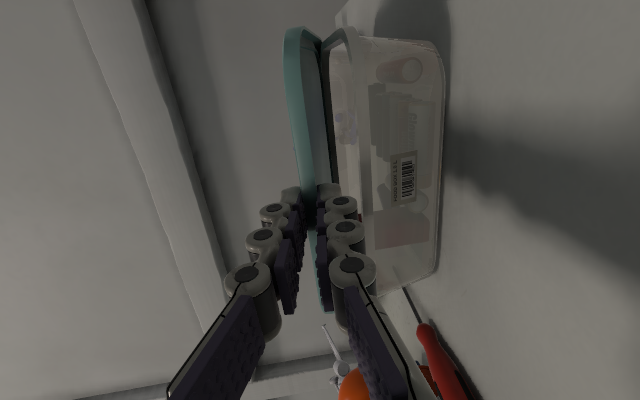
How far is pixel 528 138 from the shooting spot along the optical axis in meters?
0.10

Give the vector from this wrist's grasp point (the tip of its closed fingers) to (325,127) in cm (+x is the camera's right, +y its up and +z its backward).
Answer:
(0.9, 7.4, -11.1)

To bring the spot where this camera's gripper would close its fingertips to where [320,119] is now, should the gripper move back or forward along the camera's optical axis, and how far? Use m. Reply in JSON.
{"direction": "forward", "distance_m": 0.081}

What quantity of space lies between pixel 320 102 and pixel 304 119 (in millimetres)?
112

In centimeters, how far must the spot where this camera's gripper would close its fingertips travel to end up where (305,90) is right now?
7.7

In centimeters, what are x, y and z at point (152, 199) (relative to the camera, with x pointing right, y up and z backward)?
(-31.4, 0.1, -54.3)

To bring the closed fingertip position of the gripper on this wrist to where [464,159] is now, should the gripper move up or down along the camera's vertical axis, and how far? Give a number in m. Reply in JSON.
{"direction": "up", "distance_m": 0.029}

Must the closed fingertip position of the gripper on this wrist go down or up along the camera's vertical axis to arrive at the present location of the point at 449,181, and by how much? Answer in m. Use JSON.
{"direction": "up", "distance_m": 0.019}

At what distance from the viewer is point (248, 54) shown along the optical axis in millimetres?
466

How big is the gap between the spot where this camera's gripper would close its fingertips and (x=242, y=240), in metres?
0.48

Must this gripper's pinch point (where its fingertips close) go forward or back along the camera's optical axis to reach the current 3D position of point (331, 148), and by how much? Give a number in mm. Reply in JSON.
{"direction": "forward", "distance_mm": 121}

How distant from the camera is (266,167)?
0.54 metres

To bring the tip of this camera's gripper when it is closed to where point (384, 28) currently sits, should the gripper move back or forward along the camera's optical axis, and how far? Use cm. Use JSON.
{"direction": "forward", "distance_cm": 7.6}

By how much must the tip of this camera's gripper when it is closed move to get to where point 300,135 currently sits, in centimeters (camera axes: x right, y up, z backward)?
(-0.5, 4.0, 1.3)

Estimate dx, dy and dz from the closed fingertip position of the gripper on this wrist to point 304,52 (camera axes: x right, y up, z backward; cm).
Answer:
(-0.5, 9.9, -2.8)

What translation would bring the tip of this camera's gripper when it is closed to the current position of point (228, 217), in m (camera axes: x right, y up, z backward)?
(-0.177, -0.026, -0.425)

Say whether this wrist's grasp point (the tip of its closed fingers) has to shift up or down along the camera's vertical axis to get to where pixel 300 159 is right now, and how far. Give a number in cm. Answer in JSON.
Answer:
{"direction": "up", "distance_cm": 2.9}

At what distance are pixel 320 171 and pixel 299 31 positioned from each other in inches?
3.83

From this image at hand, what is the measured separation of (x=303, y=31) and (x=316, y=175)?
8.3cm

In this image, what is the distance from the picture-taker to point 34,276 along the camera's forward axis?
0.58m
